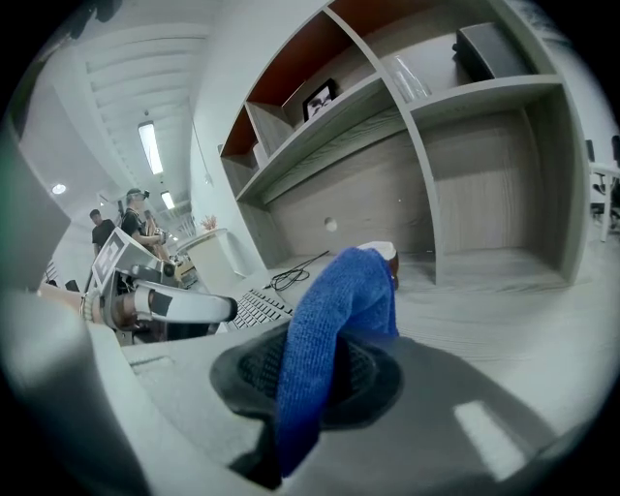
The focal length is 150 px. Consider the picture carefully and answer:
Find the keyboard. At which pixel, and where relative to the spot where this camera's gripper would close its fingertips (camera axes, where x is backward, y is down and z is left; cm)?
(254, 308), offset (-20.8, 9.1, 12.7)

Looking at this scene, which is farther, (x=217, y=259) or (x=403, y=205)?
(x=217, y=259)

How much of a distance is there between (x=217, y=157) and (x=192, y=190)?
224.1cm

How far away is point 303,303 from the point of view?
0.273 feet

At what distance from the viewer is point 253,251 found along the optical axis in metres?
1.196

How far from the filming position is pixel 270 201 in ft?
2.069

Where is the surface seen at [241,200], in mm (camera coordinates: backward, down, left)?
(-581, -205, 303)

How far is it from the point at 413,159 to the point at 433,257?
220 millimetres

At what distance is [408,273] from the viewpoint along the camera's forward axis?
10.50 inches

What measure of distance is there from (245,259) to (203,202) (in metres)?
1.317

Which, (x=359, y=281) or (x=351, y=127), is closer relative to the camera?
(x=359, y=281)

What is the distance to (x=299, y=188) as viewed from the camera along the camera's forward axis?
496mm

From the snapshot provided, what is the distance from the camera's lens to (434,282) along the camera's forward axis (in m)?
0.212

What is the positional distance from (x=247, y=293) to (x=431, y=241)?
51.2 cm

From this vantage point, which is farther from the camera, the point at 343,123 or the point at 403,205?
the point at 403,205

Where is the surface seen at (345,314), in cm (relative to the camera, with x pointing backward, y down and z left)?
(-8.1, 4.0, -2.0)

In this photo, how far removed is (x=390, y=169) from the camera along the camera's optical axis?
28.7 centimetres

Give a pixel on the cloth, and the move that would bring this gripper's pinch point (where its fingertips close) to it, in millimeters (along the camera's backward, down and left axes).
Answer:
(339,325), offset (29, -8, -23)

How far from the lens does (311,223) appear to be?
53.8 cm
